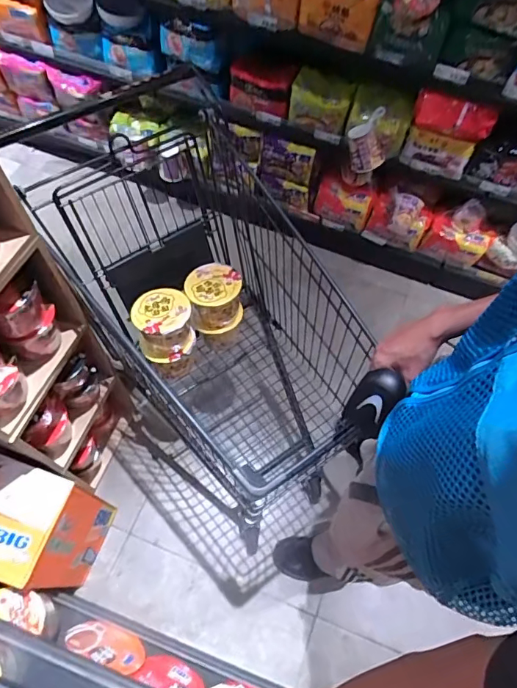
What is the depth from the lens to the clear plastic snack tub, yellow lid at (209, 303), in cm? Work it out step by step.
Edges: (213, 262), (213, 335)
Physical size across the line of sight ≈ 17.5 cm
Apparent size = 335 − 262 = 73 px
Focal length ≈ 460 px
Depth = focal length × physical size / apparent size = 460 × 17.5 / 73 = 110.3 cm
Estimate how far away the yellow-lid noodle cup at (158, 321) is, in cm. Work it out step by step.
Edges: (162, 288), (162, 364)
Physical size across the line of sight ≈ 17.8 cm
Apparent size = 364 − 288 = 76 px
Depth = focal length × physical size / apparent size = 460 × 17.8 / 76 = 107.7 cm
